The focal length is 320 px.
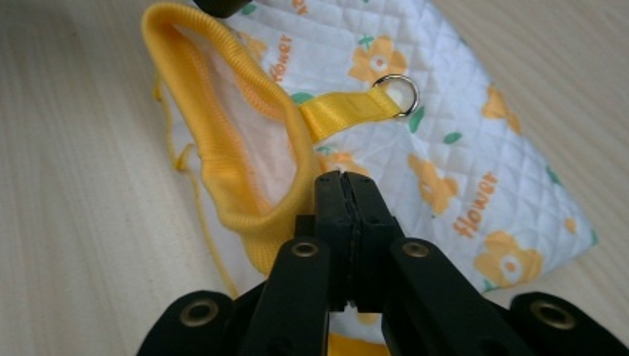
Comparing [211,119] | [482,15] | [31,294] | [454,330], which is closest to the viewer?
[454,330]

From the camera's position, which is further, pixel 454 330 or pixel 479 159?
pixel 479 159

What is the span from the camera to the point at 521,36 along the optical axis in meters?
0.213

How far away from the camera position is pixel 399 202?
0.398 ft

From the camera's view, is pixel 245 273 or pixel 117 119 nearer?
pixel 245 273

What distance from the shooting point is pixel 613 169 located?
0.181 metres

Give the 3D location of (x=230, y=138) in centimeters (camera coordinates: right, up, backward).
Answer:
(-3.3, 1.5, -12.8)

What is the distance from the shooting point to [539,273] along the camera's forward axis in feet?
0.460

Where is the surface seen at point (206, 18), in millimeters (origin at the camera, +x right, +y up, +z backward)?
(-39, 58, -118)

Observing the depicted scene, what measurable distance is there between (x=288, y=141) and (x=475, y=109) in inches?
3.54

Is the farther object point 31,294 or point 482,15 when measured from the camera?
point 482,15

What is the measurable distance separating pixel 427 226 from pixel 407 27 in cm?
9.8

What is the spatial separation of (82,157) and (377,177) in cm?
16.5

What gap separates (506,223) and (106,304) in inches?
7.43

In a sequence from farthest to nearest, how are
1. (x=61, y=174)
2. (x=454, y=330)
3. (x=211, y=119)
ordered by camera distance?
(x=61, y=174)
(x=211, y=119)
(x=454, y=330)

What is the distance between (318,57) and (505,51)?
13.1cm

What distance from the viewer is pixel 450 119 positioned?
0.491ft

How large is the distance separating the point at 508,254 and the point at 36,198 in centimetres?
23.5

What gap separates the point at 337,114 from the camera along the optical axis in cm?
13.5

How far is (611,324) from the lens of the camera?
154mm

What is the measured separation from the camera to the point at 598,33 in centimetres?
21.5

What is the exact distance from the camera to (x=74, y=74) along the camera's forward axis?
0.199 metres

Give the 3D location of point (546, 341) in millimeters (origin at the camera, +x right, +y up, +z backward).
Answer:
(37, -26, -50)
